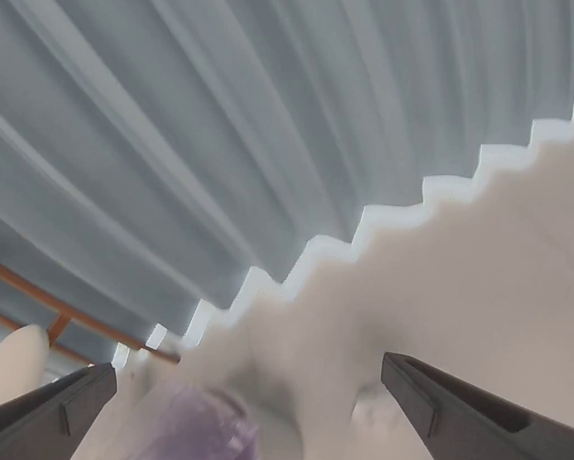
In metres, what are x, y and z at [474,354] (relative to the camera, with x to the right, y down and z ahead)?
(0.379, 0.246, 0.508)

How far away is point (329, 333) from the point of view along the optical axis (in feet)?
2.25

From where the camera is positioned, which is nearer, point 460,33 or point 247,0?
point 247,0

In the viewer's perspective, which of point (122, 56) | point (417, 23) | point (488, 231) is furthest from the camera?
point (488, 231)

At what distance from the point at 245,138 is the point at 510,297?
0.66 meters

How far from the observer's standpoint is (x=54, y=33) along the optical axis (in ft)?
0.99

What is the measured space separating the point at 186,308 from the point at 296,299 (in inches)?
13.33

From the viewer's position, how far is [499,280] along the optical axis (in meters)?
0.57

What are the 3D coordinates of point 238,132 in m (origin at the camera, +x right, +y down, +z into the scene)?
(-0.096, -0.199, 0.568)

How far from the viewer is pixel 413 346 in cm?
57.8

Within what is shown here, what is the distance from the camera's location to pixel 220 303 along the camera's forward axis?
30.73 inches

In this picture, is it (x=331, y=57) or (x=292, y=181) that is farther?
(x=292, y=181)

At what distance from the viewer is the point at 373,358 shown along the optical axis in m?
0.60

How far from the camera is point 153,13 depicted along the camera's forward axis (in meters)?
0.39

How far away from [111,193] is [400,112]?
595mm

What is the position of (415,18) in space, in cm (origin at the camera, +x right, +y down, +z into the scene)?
(25.3, -39.2, 45.4)

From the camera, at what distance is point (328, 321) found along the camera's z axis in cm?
70.5

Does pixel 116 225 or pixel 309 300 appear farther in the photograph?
pixel 309 300

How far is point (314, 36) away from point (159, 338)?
3.200 ft

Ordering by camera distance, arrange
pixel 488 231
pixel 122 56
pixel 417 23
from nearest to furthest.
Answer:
pixel 122 56 < pixel 417 23 < pixel 488 231

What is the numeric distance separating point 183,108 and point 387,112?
39.1cm

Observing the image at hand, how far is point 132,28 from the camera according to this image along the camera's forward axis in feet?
1.22

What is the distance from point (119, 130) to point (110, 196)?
13.5 centimetres
